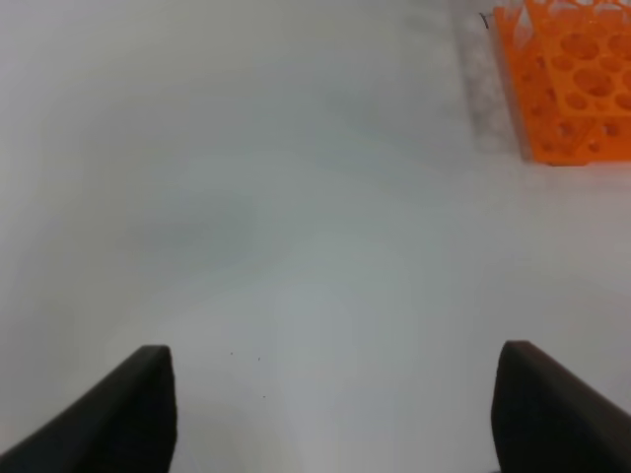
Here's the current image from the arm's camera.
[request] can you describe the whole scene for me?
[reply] it's a view down at a mostly bare, pale grey surface with some soft shadows. a bright orange object full of round holes is partly in view at the top right. two dark, blurry gripper fingers reach in from the bottom corners.
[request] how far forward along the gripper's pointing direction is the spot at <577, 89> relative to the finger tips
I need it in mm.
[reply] The spot at <577, 89> is 311 millimeters ahead.
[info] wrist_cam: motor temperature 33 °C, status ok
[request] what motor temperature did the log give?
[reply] the log gave a motor temperature of 33 °c.
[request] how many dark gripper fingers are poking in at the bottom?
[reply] two of them
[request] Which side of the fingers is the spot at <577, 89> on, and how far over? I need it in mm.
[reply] Looks like 171 millimeters to the right.
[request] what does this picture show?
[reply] a mostly empty light grey surface seen from a gripper's camera, with part of an orange, hole-covered object in the top right corner.
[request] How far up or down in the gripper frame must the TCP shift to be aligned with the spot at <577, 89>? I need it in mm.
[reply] Looks like 10 millimeters up.
